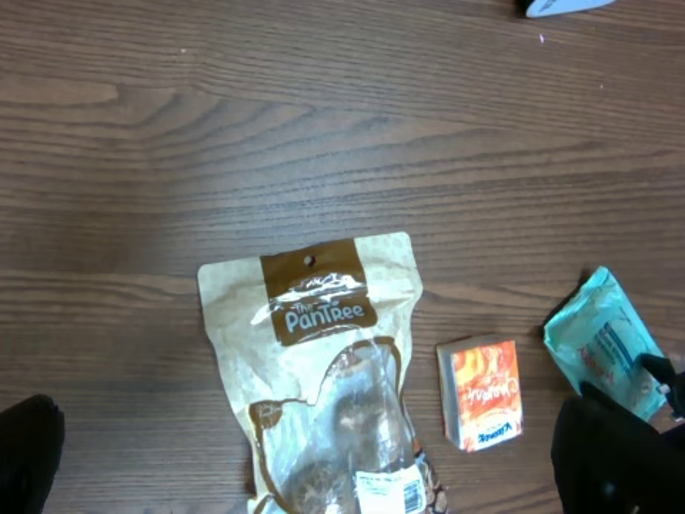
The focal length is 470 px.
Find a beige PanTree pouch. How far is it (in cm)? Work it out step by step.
Position in the image: (306, 307)
Edge pixels: (227, 396), (404, 374)
Size in the image = sqrt((404 - 227)^2 + (396 - 374)^2) = 178 px
True size: about 12.5 cm
Depth = focal length * true size / size in the image = 470 * 12.5 / 178 = 33.0 cm
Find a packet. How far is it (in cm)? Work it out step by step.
Position in the image: (598, 336)
Edge pixels: (568, 380), (645, 329)
Size in the image = sqrt((645 - 568)^2 + (380 - 329)^2) = 92 px
True size: about 7.4 cm
Depth = focal length * true size / size in the image = 470 * 7.4 / 92 = 37.8 cm
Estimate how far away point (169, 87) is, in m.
0.307
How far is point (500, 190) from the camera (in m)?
0.356
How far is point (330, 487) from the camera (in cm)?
31.5
